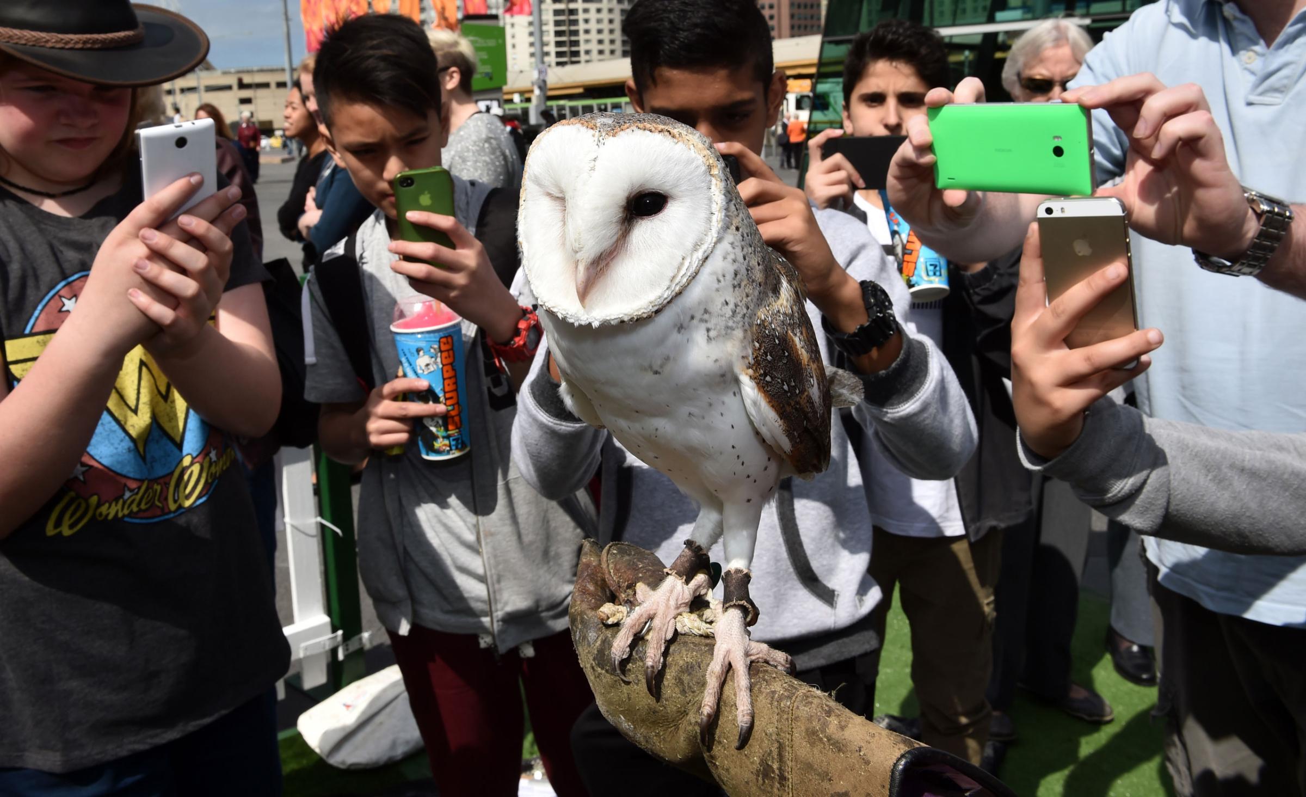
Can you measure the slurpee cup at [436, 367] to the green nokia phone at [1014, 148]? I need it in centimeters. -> 62.1 centimeters
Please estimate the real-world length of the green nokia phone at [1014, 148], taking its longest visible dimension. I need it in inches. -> 4.4 inches
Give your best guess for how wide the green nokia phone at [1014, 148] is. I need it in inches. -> 2.5 inches
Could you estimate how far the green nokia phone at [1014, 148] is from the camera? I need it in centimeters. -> 83.2 centimeters
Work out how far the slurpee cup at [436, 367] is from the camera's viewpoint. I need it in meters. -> 1.202 meters
